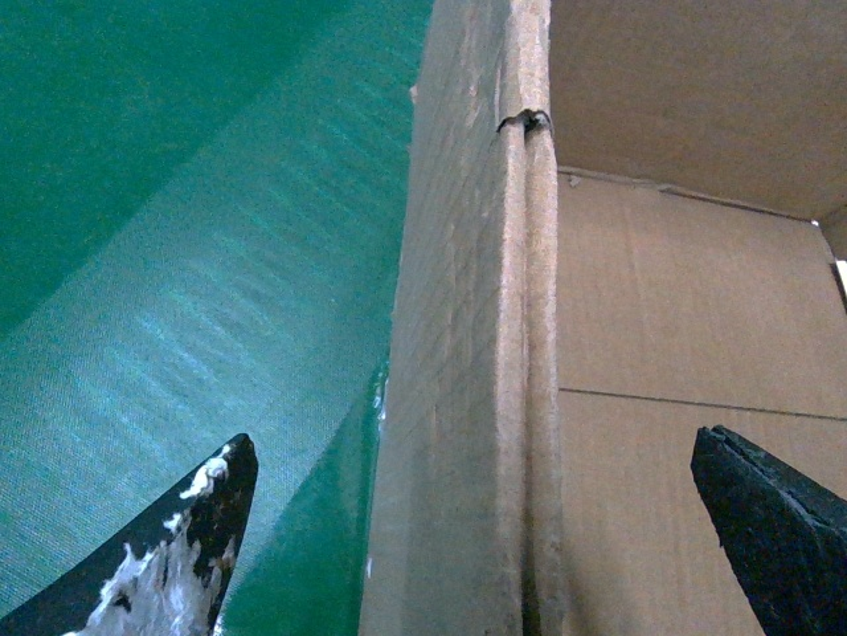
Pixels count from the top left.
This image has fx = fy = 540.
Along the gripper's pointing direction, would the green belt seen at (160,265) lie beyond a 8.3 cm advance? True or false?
true

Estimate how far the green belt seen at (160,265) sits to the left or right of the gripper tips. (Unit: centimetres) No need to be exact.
left: 15 cm

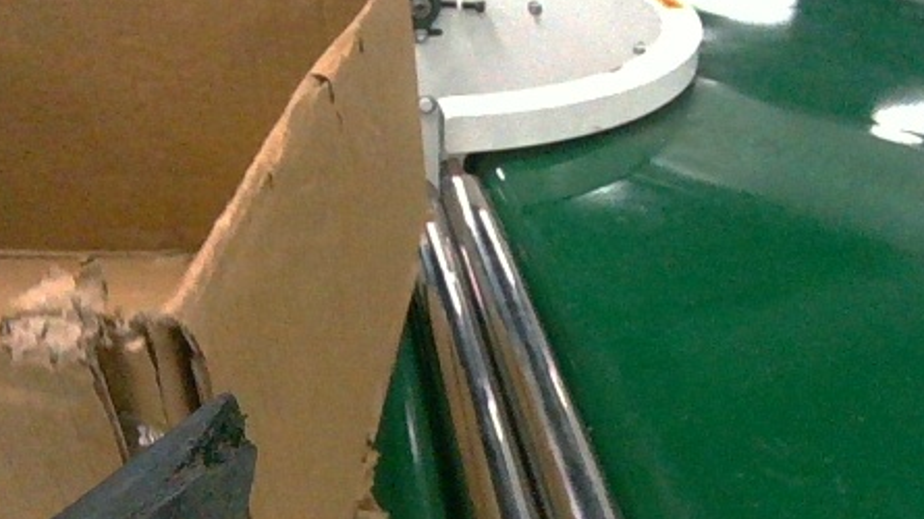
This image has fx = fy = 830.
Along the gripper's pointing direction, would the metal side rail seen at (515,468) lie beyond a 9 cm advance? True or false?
true

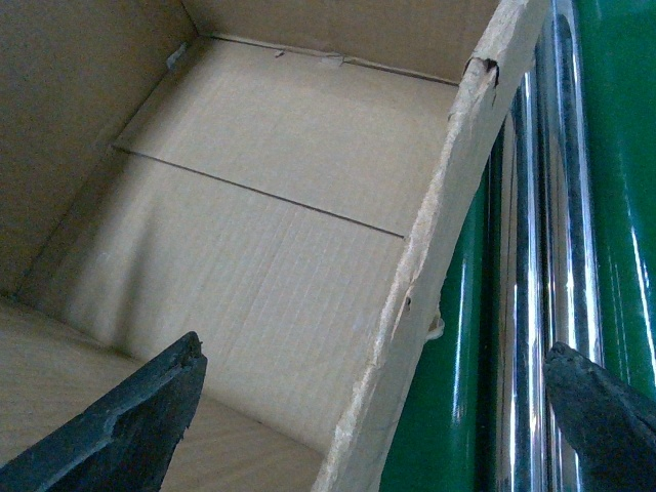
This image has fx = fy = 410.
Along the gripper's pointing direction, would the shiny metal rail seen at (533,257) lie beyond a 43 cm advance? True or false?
false

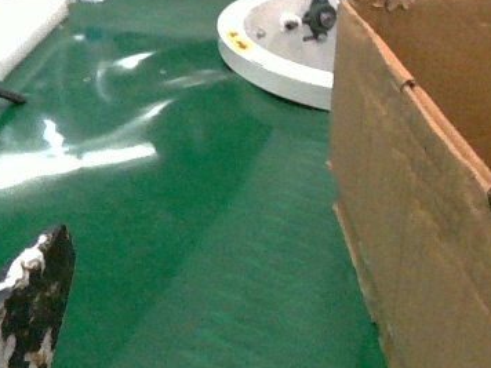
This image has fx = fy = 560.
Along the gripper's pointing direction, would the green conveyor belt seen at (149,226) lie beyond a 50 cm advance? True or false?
false

